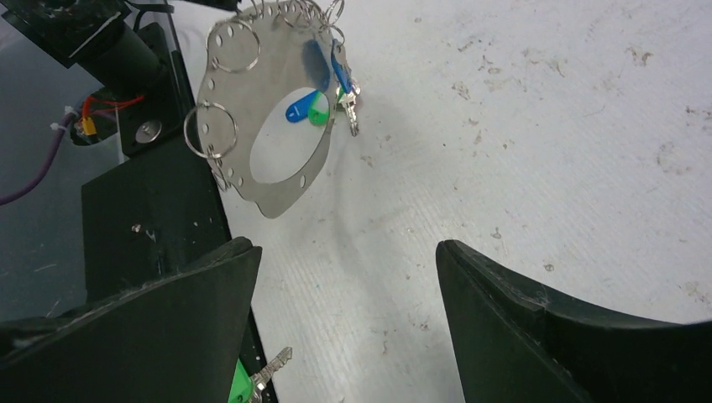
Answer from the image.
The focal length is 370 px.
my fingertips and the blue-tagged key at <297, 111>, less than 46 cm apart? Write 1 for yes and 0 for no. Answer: 1
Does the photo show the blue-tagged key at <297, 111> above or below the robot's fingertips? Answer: above
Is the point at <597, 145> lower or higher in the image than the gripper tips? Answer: higher
